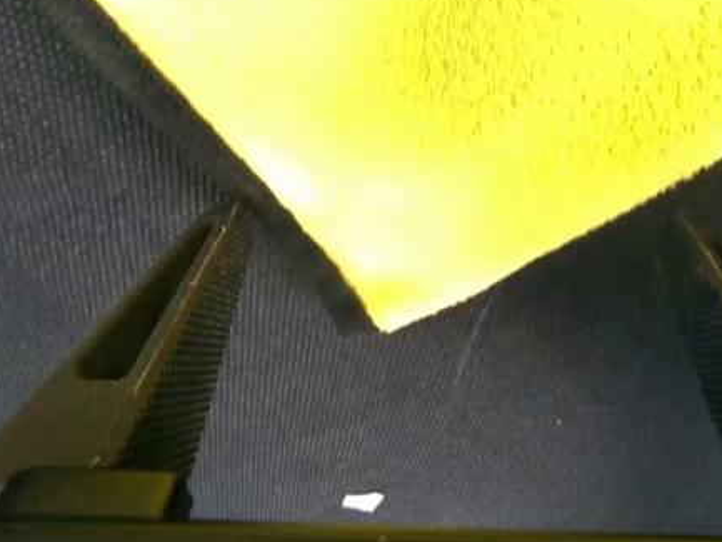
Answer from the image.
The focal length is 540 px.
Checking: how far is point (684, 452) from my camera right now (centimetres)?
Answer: 16.5
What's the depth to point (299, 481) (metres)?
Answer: 0.190
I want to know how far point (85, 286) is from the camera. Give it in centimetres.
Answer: 14.2
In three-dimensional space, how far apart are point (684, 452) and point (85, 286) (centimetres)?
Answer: 18.5
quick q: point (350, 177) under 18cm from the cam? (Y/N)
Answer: Y
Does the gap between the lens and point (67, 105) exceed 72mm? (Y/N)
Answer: Y
